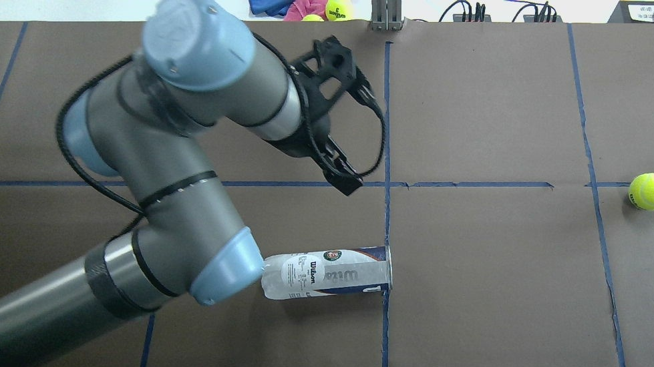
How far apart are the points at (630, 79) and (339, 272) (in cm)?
73.9
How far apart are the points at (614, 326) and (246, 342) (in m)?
0.628
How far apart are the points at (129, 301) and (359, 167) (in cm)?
54.6
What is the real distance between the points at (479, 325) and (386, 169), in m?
0.343
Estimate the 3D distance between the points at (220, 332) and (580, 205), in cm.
69.1
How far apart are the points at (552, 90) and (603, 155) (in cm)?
17.7
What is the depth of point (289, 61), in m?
0.995
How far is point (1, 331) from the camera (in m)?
0.420
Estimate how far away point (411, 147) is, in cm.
93.0
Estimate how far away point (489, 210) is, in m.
0.885
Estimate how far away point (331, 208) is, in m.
0.880
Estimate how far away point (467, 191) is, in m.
0.895
